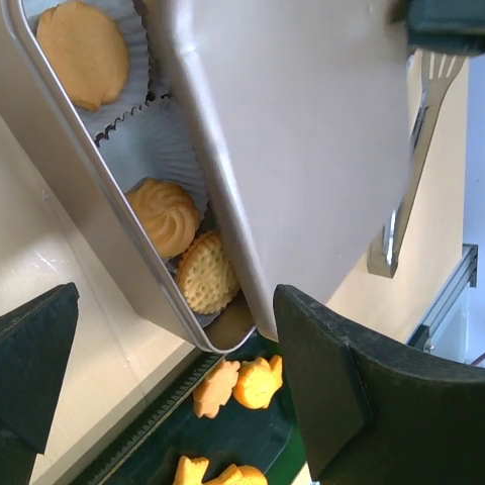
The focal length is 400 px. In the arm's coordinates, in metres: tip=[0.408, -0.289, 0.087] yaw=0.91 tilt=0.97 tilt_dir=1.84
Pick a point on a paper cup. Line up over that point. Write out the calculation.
Paper cup: at (149, 143)
Spot straight below the gripper: (133, 277)
Error right in the picture ~ 0.024 m
Error up in the picture ~ 0.059 m
Picture right, in the arm's axes = (cos(yaw), sin(yaw)) = (cos(0.91), sin(0.91)) = (0.614, 0.790)
Picture up, in the arm's axes = (-sin(yaw), cos(yaw)) = (-0.790, 0.614)
Move = error right * picture right + error up * picture up = 0.024 * (0.614, 0.790) + 0.059 * (-0.790, 0.614) = (-0.032, 0.055) m
Goal = tip + move = (0.408, -0.289) + (-0.032, 0.055) = (0.376, -0.234) m
Distance to move = sqrt((-0.032)**2 + 0.055**2) = 0.064 m
Lined up before the move (within 0.02 m)? 0.064 >= 0.02, so no
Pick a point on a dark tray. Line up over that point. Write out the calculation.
Dark tray: at (261, 439)
Spot straight below the gripper: (133, 277)
Error right in the picture ~ 0.151 m
Error up in the picture ~ -0.175 m
Picture right, in the arm's axes = (cos(yaw), sin(yaw)) = (cos(0.91), sin(0.91)) = (0.614, 0.790)
Picture up, in the arm's axes = (-sin(yaw), cos(yaw)) = (-0.790, 0.614)
Move = error right * picture right + error up * picture up = 0.151 * (0.614, 0.790) + (-0.175) * (-0.790, 0.614) = (0.231, 0.012) m
Goal = tip + move = (0.408, -0.289) + (0.231, 0.012) = (0.639, -0.277) m
Distance to move = sqrt(0.231**2 + 0.012**2) = 0.231 m
Lined up before the move (within 0.02 m)? 0.231 >= 0.02, so no
